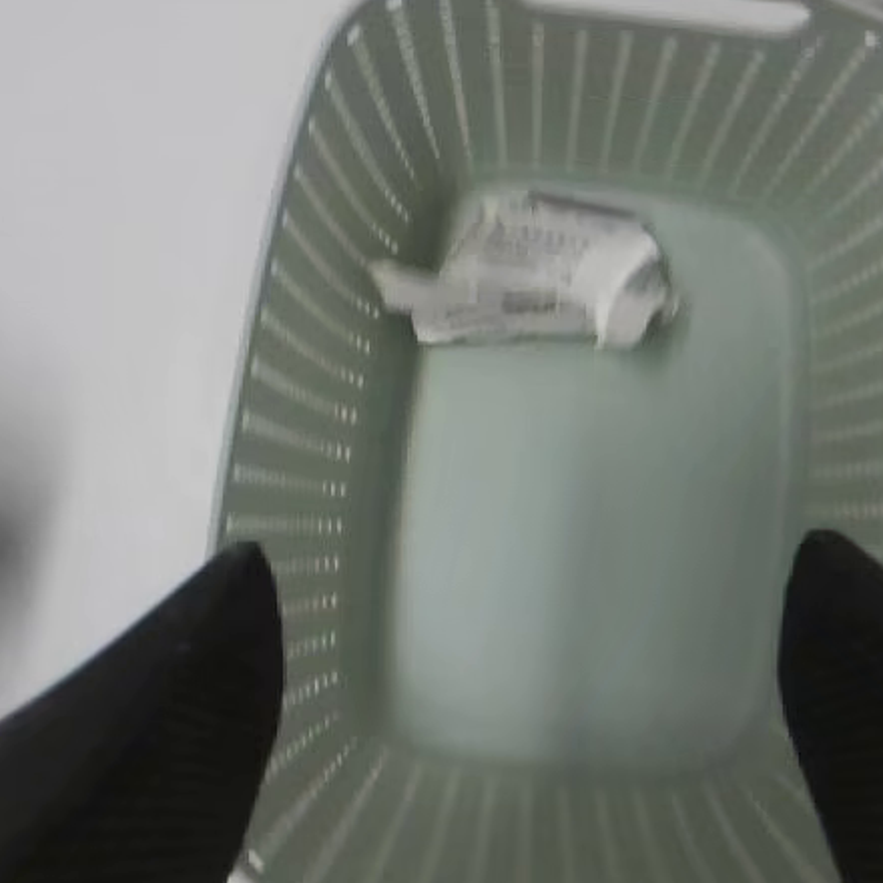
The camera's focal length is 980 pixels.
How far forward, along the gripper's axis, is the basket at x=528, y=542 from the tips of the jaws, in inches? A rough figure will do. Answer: 5 inches
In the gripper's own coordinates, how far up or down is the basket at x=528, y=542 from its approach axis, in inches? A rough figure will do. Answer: 3 inches down
